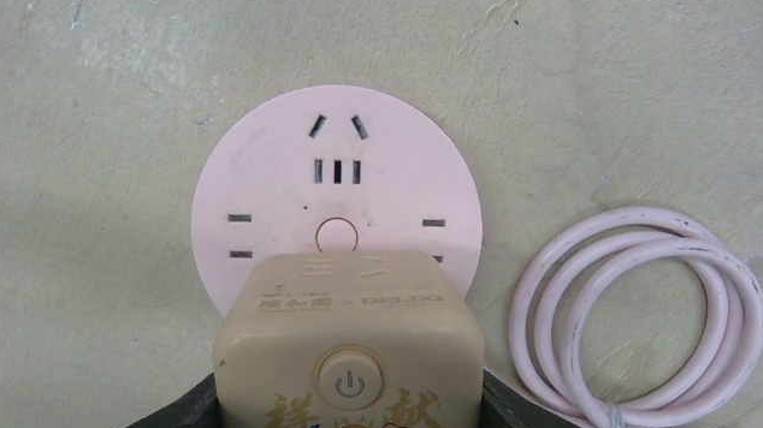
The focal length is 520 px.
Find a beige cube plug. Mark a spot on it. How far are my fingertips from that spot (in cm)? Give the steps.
Where the fingertips would meet: at (354, 380), depth ≈ 14.8 cm
Beige cube plug: at (349, 345), depth ≈ 10.4 cm
Ahead = object depth - fingertip depth = 10.4 - 14.8 = -4.4 cm
Right of the fingertips ≈ 0.0 cm
Down from the fingertips ≈ -1.5 cm
Total distance = sqrt(ahead^2 + right^2 + down^2) = sqrt((-4.4)^2 + 0.0^2 + (-1.5)^2) = 4.6 cm
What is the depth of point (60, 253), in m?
0.209
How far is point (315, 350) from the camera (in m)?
0.104
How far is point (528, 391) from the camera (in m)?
0.230
